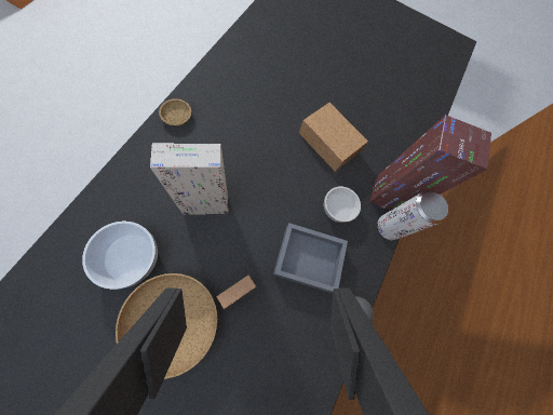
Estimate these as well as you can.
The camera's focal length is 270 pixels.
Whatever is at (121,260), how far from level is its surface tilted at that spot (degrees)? 0
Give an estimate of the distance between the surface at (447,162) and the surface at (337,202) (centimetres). 21
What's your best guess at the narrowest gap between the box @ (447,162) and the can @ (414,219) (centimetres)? 1
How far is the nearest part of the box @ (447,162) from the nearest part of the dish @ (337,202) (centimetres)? 3
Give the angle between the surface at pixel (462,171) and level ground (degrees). 90
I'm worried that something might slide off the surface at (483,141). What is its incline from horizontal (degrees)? 0
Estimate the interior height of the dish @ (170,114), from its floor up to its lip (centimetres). 1
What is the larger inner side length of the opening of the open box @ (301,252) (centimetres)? 9
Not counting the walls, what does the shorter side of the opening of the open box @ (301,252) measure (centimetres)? 8
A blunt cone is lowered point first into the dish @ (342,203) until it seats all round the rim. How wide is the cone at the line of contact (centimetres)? 6
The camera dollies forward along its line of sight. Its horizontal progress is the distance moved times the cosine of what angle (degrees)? 70
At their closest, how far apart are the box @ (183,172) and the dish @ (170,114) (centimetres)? 15
